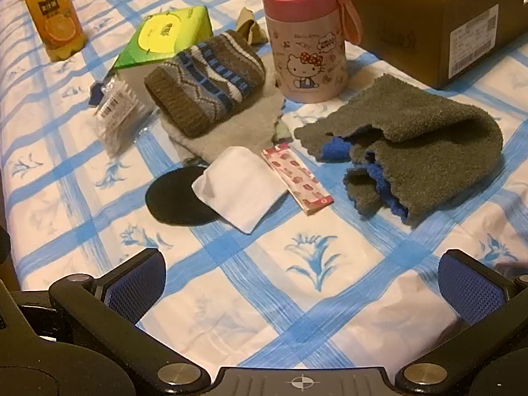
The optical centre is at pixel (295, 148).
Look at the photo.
- Give the 3D coordinates of the pink-lidded Hello Kitty cup relative to the camera origin, in cm, with the axis convention x forward, y left, z up.
= (43.6, -0.7, 12.5)
- With the camera at the origin and axes x forward, y left, z up, what are the coordinates of the brown knitted hat in cm?
= (45.9, 10.6, 7.5)
